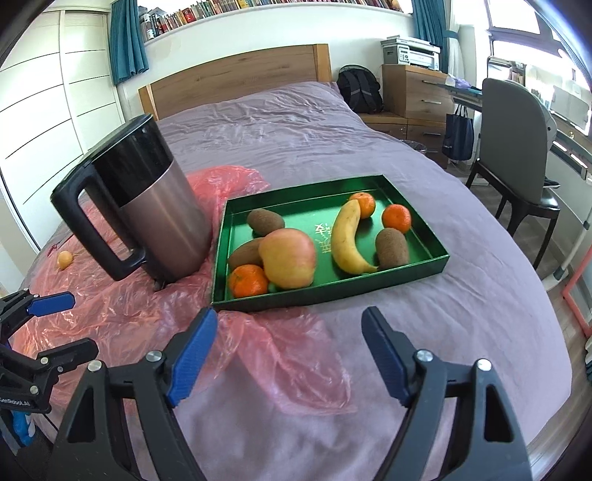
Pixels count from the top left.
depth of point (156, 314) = 258 millimetres
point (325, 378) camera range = 176 millimetres
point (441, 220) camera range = 316 millimetres
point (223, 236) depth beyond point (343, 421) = 190 millimetres
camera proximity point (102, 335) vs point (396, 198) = Point (102, 335)
